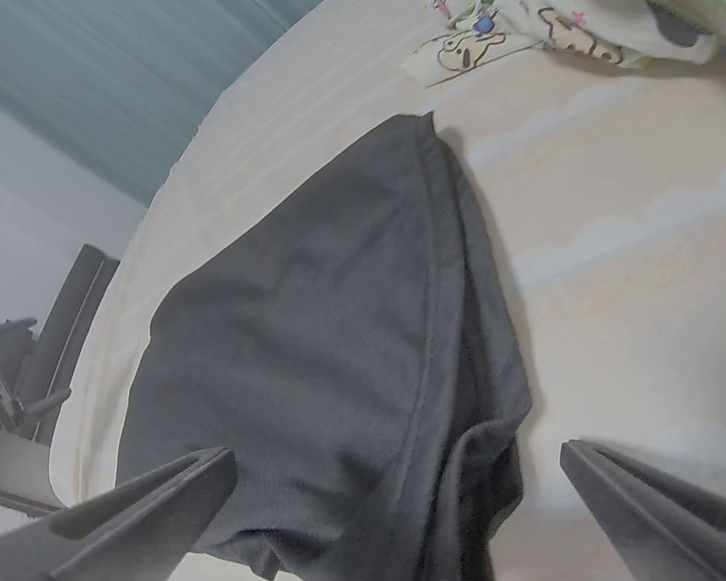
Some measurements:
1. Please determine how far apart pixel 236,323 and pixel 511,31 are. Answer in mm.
253 millimetres.
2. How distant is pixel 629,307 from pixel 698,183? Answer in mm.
55 millimetres.
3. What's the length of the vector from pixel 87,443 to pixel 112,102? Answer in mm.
1986 millimetres.
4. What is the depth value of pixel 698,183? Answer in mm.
92 millimetres.
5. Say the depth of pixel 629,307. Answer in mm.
96 millimetres.
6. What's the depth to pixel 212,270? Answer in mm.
265 millimetres.
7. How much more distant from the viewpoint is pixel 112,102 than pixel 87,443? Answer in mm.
1192 millimetres.
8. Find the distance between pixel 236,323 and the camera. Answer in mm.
218 millimetres.
